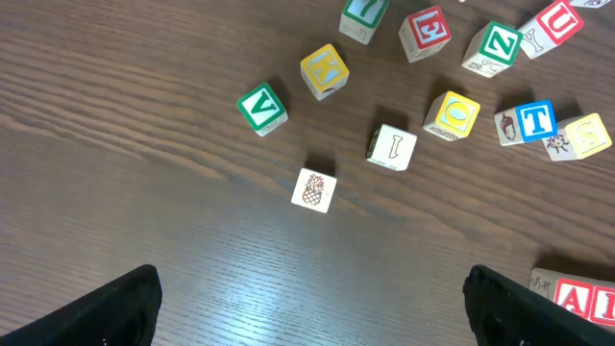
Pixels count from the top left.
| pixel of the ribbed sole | Can't see any ribbed sole. |
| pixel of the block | (579, 296) |
